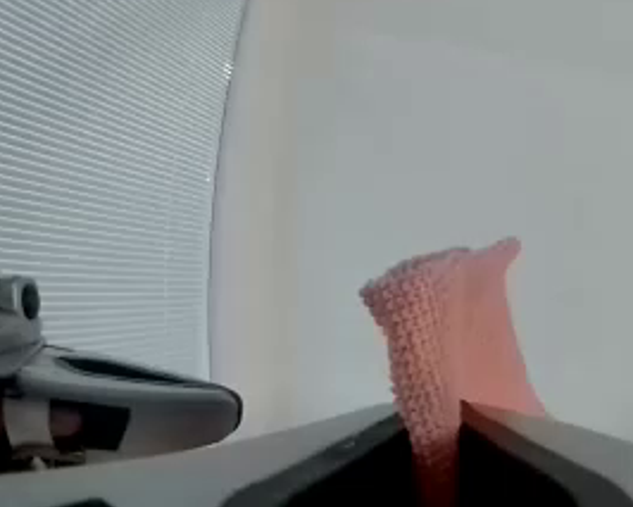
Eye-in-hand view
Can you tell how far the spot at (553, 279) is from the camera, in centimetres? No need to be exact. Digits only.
94

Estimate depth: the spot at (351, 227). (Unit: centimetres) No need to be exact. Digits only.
135

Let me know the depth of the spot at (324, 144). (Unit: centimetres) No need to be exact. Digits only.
145

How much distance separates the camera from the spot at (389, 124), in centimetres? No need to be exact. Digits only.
129

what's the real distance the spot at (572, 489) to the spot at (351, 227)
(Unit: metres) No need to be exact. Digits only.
1.32

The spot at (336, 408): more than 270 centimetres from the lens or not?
no

